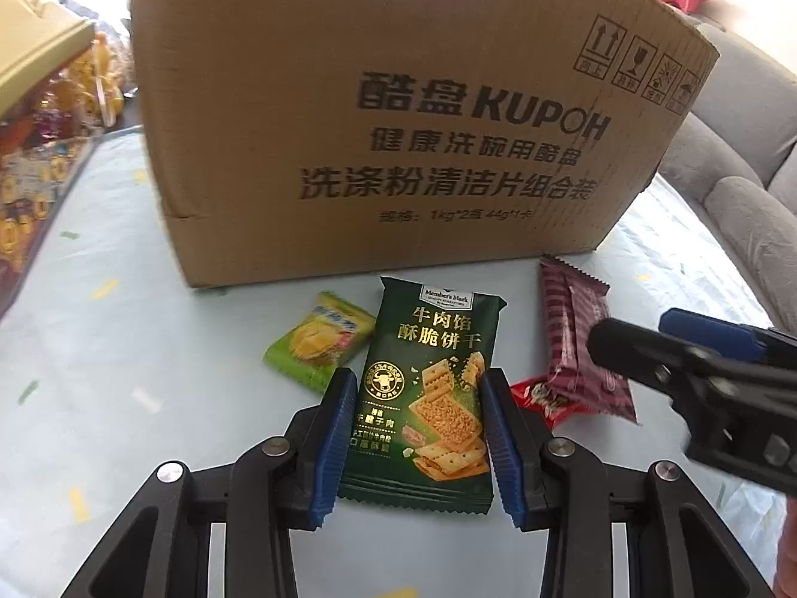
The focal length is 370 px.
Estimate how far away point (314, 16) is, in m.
0.073
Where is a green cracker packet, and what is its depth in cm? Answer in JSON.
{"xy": [416, 452], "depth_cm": 10.3}
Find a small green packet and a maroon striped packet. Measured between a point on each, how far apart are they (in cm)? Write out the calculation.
Small green packet: at (336, 327), depth ≈ 13.2 cm
Maroon striped packet: at (573, 297), depth ≈ 17.0 cm
Difference across the image ≈ 10.6 cm
Depth difference = 17.0 - 13.2 = 3.8 cm
Straight-line distance = √(difference across the image² + depth difference²) = √(10.6² + 3.8²) = 11.3 cm
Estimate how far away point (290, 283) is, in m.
0.156
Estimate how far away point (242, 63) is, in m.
0.076
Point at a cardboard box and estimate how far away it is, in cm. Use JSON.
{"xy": [369, 83], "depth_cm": 9.4}
